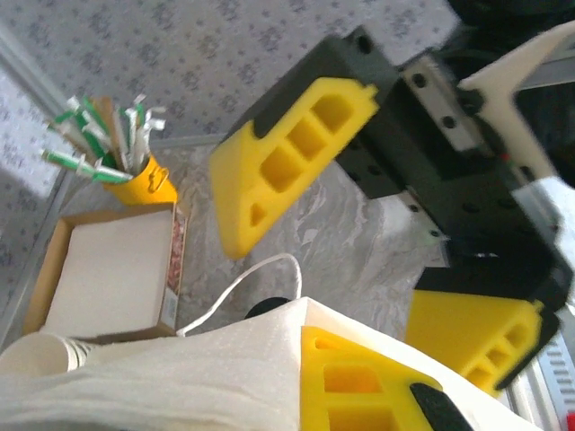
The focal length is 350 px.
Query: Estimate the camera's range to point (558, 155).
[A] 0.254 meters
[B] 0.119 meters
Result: B
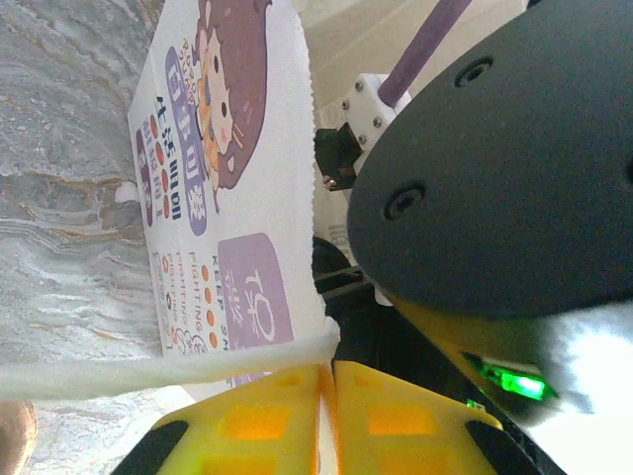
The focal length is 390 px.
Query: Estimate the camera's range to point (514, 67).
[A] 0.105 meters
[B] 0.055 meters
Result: B
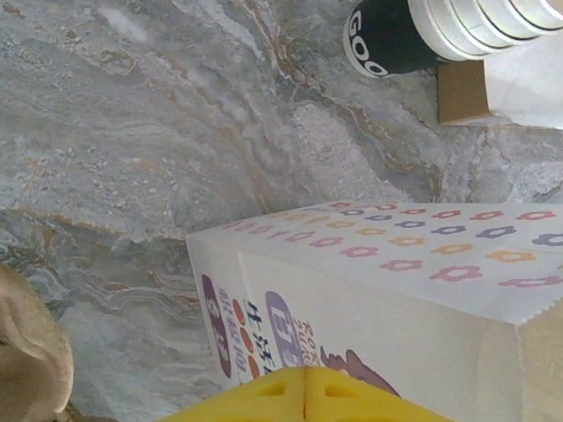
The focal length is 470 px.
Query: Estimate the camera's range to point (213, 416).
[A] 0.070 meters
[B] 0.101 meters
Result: A
